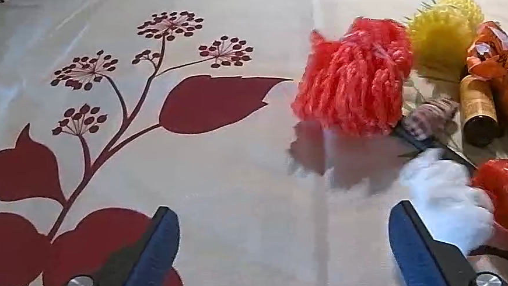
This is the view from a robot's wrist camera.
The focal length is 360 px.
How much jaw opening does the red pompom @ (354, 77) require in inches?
around 2.1 in

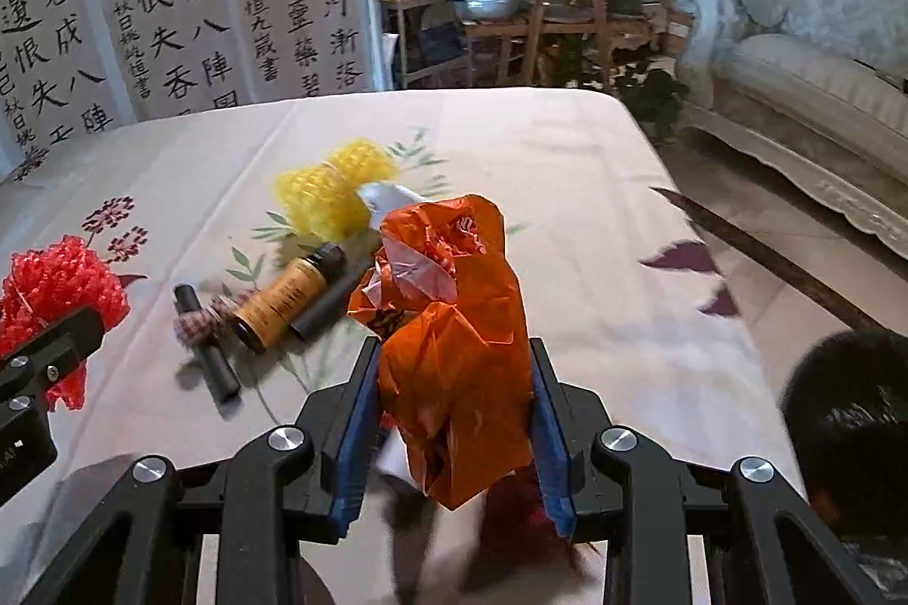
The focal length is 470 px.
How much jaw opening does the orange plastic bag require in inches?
around 1.4 in

